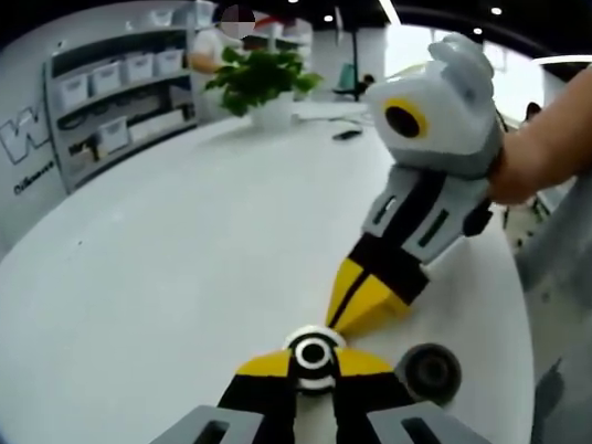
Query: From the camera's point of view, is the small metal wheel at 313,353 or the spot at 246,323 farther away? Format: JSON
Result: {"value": "spot at 246,323"}
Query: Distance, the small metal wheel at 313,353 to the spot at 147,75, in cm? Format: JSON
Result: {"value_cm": 233.9}
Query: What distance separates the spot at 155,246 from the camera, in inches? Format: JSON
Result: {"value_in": 9.8}
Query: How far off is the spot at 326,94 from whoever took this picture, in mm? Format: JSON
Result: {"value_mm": 3769}
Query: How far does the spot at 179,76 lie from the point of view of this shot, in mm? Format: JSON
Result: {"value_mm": 1753}
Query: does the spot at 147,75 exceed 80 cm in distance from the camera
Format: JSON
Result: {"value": true}
